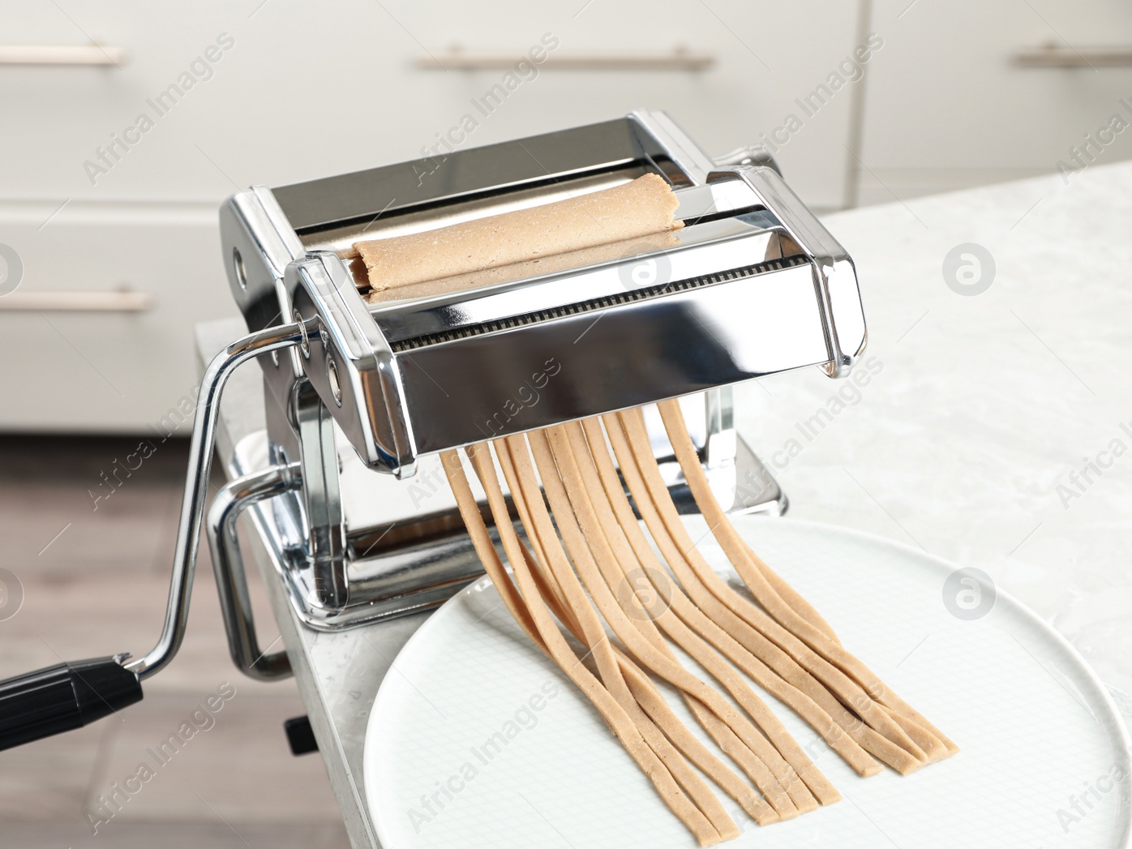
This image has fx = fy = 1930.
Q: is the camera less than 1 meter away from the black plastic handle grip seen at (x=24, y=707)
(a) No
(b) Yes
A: b
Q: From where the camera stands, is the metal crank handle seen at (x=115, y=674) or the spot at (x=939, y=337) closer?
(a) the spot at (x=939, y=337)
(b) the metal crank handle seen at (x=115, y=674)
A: b
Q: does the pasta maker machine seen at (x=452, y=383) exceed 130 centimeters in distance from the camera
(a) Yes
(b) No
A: b
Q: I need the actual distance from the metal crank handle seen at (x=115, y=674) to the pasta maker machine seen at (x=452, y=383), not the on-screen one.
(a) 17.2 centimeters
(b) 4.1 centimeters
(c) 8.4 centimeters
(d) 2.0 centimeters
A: a
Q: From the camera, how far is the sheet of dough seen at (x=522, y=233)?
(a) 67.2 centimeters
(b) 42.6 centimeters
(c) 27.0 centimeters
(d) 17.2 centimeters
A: a
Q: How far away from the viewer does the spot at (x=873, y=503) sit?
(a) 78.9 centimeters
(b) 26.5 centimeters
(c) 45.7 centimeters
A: a
